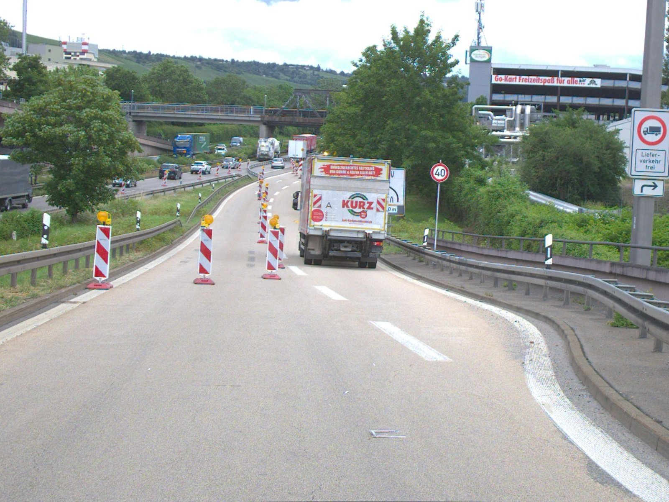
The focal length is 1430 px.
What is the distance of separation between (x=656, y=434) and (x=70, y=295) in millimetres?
15839

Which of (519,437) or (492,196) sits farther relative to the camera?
(492,196)

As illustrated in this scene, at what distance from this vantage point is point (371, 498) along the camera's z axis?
799cm

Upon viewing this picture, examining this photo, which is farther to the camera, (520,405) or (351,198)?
(351,198)

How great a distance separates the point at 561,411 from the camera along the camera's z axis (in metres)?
12.0

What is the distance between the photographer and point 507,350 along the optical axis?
17420 millimetres

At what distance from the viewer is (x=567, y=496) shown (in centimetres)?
828

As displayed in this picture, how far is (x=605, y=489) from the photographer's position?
8.55m

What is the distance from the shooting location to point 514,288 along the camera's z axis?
31.9 meters

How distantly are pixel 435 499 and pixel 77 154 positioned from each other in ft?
211

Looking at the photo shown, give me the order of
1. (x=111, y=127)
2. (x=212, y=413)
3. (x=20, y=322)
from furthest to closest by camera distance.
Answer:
1. (x=111, y=127)
2. (x=20, y=322)
3. (x=212, y=413)

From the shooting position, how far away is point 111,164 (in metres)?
70.1

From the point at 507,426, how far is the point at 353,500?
3.33 m

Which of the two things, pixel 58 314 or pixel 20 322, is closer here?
pixel 20 322

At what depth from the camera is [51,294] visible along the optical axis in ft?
77.0

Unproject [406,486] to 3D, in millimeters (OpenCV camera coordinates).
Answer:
(425, 1386, 8473)

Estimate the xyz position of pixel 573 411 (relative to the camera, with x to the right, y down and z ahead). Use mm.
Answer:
(2011, 1343, 12053)

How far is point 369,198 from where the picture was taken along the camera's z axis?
147 ft

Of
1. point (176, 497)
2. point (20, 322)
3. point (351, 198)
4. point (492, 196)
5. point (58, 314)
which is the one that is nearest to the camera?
point (176, 497)

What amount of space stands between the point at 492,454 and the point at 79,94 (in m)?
62.5

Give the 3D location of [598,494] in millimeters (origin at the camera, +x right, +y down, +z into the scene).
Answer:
(1532, 1405, 8302)

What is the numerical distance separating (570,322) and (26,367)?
956 cm

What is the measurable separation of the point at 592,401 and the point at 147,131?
58.5 m
